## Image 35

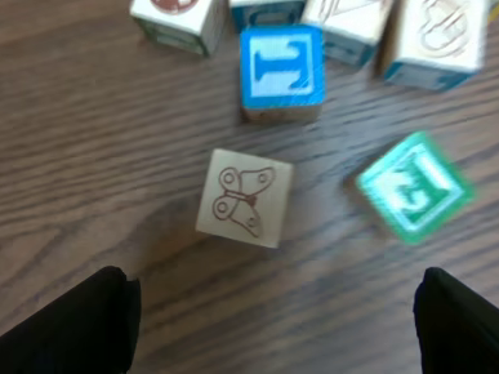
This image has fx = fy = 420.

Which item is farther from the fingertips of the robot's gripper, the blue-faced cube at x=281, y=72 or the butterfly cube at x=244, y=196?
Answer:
blue-faced cube
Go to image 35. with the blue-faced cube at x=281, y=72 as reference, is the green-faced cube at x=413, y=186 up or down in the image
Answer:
down
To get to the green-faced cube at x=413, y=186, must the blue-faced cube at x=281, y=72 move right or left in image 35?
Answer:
right
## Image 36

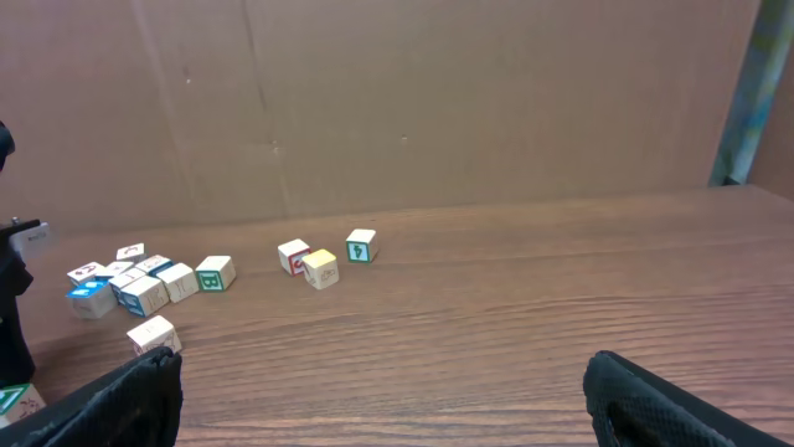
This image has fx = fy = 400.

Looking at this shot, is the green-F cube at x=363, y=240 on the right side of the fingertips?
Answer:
no
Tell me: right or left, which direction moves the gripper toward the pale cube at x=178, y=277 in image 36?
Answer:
left
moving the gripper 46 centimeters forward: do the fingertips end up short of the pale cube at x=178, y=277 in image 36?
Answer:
no
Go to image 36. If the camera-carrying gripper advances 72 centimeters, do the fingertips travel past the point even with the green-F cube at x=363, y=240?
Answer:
yes
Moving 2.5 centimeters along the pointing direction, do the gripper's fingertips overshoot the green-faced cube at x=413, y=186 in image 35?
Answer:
no
